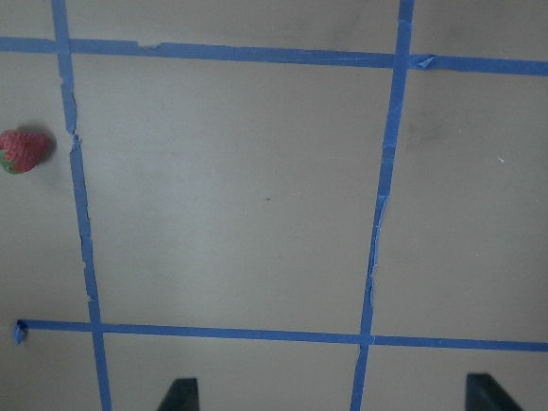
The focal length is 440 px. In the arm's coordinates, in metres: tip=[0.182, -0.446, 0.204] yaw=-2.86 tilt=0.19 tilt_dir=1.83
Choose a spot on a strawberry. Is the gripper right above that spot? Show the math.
Strawberry: pixel (21, 150)
Where the gripper would land: (313, 224)
Gap right in the picture ~ -0.213 m
Gap up in the picture ~ 0.069 m
Picture right, in the arm's axes = (cos(yaw), sin(yaw)) = (cos(-2.86), sin(-2.86)) = (-0.961, -0.278)
Picture up, in the arm's axes = (-sin(yaw), cos(yaw)) = (0.278, -0.961)
Move = gap right * picture right + gap up * picture up = -0.213 * (-0.961, -0.278) + 0.069 * (0.278, -0.961) = (0.224, -0.007) m
Target = tip + move = (0.182, -0.446) + (0.224, -0.007) = (0.406, -0.453) m
Distance to move = sqrt(0.224**2 + (-0.007)**2) = 0.224 m
Lined up (within 0.02 m)? 0.224 >= 0.02, so no
